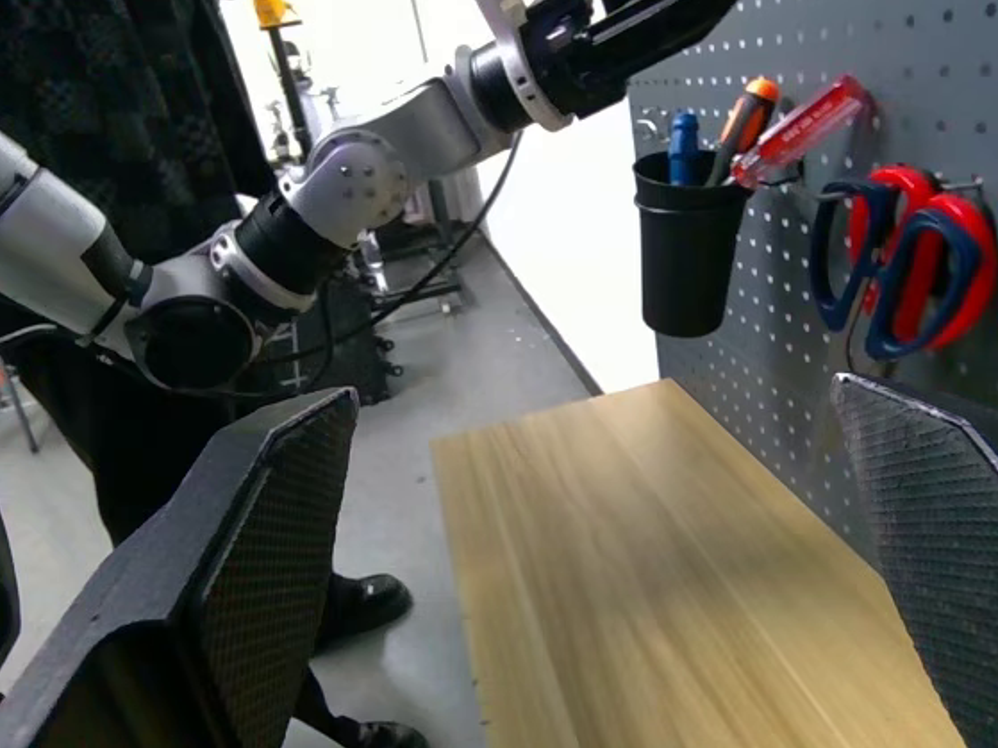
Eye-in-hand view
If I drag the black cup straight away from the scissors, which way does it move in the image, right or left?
left
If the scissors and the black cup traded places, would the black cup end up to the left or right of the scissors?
right
